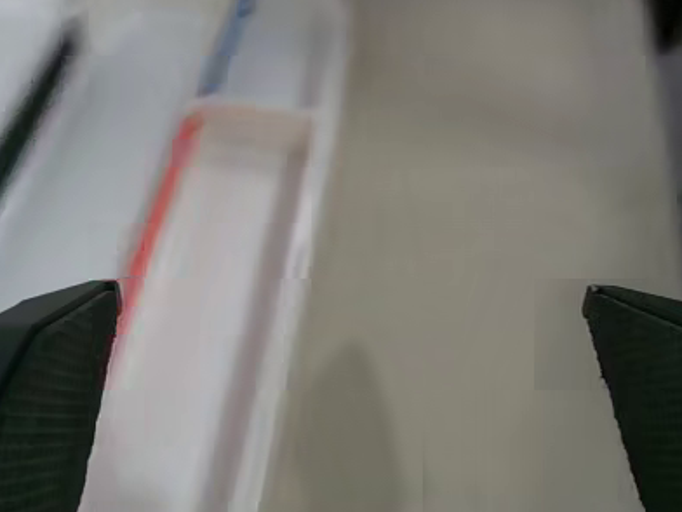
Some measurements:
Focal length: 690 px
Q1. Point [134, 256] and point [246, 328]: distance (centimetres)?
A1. Approximately 3.6 cm.

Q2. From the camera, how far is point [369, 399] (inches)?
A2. Estimated at 6.5 in.

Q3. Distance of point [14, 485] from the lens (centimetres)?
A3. Somewhere near 6.6 cm.

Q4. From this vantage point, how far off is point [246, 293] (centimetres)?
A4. Close to 17.6 cm.

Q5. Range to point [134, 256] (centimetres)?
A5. 17.8 cm.

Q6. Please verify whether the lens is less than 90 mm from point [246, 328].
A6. Nope.

